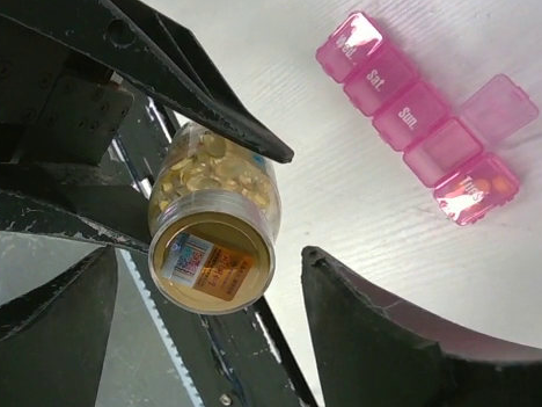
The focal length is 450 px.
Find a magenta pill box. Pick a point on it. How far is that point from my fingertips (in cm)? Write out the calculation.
Where the fingertips would meet: at (208, 255), depth ≈ 14.9 cm
Magenta pill box: at (447, 144), depth ≈ 26.0 cm
Ahead = object depth − fingertip depth = 26.0 − 14.9 = 11.1 cm
Right of the fingertips ≈ 13.7 cm
Down from the fingertips ≈ -5.2 cm
Total distance = √(ahead² + right² + down²) = √(11.1² + 13.7² + (-5.2)²) = 18.4 cm
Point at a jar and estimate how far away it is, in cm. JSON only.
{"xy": [215, 202], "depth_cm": 13.6}
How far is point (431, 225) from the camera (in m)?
0.29
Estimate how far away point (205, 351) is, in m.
0.43
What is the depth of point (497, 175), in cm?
24.8
